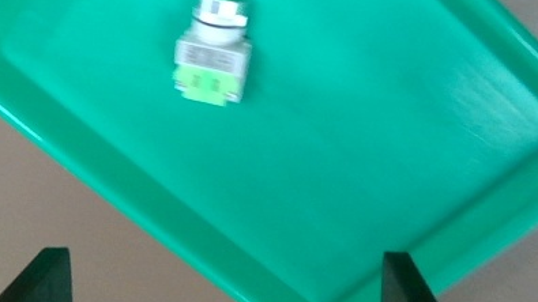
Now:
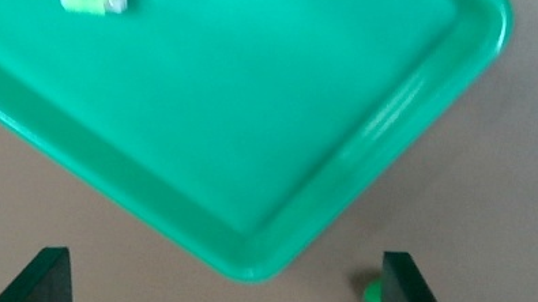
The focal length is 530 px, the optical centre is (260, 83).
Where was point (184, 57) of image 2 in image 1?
[287, 143]
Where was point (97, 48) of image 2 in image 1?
[200, 126]
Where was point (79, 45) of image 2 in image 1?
[182, 122]
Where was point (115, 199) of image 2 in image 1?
[204, 272]
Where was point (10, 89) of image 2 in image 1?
[108, 158]
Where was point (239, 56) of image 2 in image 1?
[342, 147]
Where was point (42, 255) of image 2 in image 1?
on the gripper
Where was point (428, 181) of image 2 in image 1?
[508, 275]
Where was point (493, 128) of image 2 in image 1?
out of view
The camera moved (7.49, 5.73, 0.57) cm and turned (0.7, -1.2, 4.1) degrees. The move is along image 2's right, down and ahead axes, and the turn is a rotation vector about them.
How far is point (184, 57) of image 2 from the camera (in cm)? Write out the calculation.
Match in image 1: (287, 143)
Lens distortion: small
Without the rotation = (287, 143) rotated by (-0.7, 1.2, -4.1) degrees = (303, 147)
Shift in x = 303 - 184 = 119 px
Pixels from centre = 303 - 260 = 43 px
Depth = (focal length × move right - pixels from centre × move ahead) / shift = (530 × 7.49 - 43 × 0.57) / 119 = (3969.7 - 24.51) / 119 = 3945.19 / 119 = 33.2 cm
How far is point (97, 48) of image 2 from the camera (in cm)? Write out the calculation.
Match in image 1: (200, 126)
Lens distortion: small
Without the rotation = (200, 126) rotated by (-0.7, 1.2, -4.1) degrees = (215, 136)
Shift in x = 215 - 97 = 118 px
Pixels from centre = 215 - 260 = -45 px
Depth = (focal length × move right - pixels from centre × move ahead) / shift = (530 × 7.49 - (-45) × 0.57) / 118 = (3969.7 - (-25.65)) / 118 = 3995.35 / 118 = 33.9 cm
